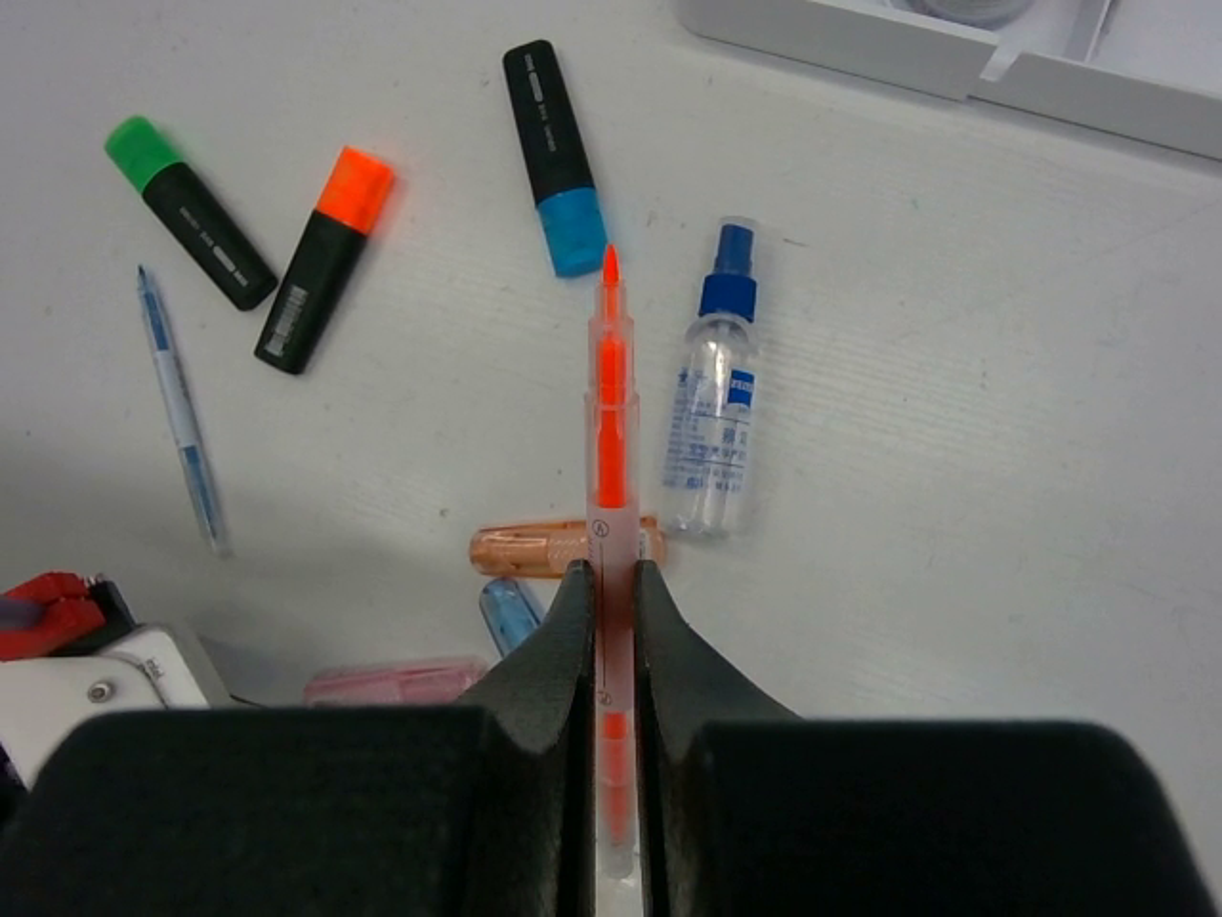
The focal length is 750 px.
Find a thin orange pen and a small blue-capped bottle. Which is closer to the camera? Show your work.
Thin orange pen: pixel (608, 402), depth ≈ 13.1 cm
Small blue-capped bottle: pixel (713, 430), depth ≈ 29.7 cm
Compare the depths: 13.1 < 29.7
Closer: thin orange pen
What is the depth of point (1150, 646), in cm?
29.8
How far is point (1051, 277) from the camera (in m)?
0.31
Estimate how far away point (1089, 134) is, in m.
0.31
